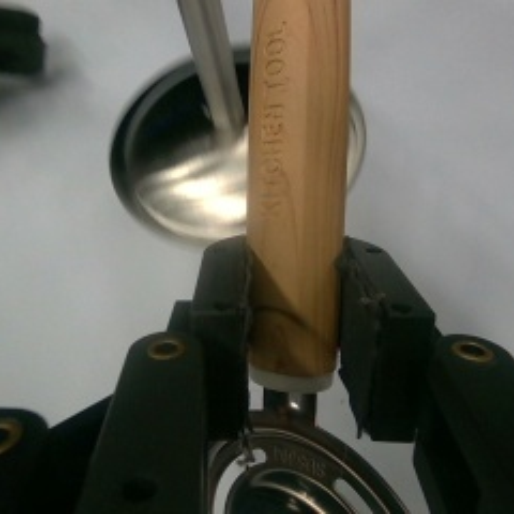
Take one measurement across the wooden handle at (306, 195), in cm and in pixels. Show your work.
Real size ≈ 2.0 cm
Edges: (249, 194), (344, 196)
Apparent size = √((344 − 249)² + (196 − 194)²) = 95 px
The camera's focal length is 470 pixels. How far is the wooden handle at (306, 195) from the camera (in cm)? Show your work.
Depth = focal length × real size / apparent size = 470 × 2.0 / 95 = 9.9 cm
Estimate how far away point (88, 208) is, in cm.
26.3
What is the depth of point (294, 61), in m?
0.09
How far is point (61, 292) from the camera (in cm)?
24.2
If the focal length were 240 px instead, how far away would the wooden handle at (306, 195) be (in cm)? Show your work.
Depth = focal length × real size / apparent size = 240 × 2.0 / 95 = 5.1 cm
